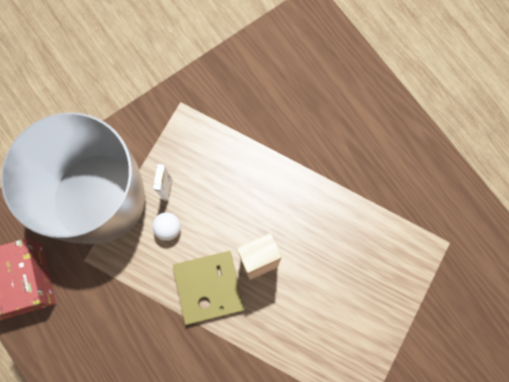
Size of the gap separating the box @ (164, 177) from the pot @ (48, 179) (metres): 0.018
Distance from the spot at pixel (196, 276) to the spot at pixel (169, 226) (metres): 0.086
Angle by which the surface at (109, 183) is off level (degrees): 0
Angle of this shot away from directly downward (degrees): 15
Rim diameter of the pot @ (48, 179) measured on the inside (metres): 0.167
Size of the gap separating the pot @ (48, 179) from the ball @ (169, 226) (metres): 0.025
